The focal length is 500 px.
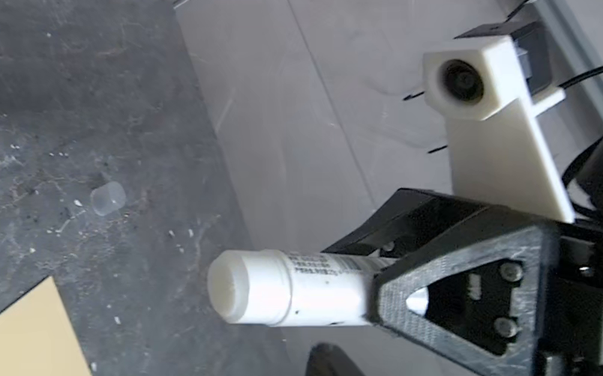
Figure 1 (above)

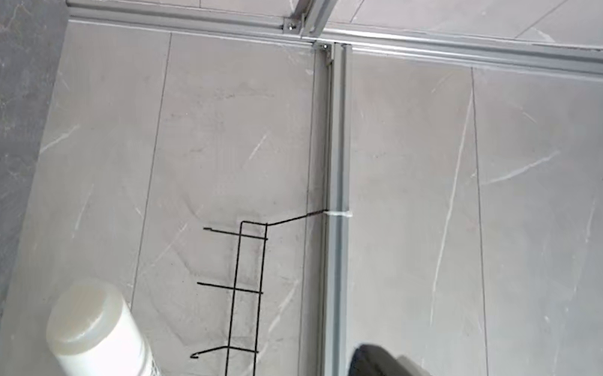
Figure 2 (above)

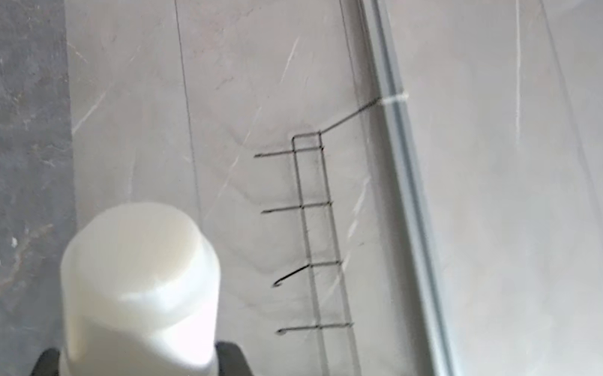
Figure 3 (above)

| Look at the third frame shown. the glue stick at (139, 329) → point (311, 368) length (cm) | 74 |
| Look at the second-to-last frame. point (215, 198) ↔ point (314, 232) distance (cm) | 16 |
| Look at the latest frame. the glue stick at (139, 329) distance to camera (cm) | 7 |
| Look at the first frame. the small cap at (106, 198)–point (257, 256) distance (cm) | 32 |
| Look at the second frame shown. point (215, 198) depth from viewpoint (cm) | 82 |
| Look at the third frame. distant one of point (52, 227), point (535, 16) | point (535, 16) |
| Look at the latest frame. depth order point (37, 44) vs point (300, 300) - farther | point (300, 300) |
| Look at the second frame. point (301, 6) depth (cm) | 83 |
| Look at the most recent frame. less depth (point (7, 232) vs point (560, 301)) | point (7, 232) |
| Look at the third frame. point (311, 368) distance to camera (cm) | 77 |
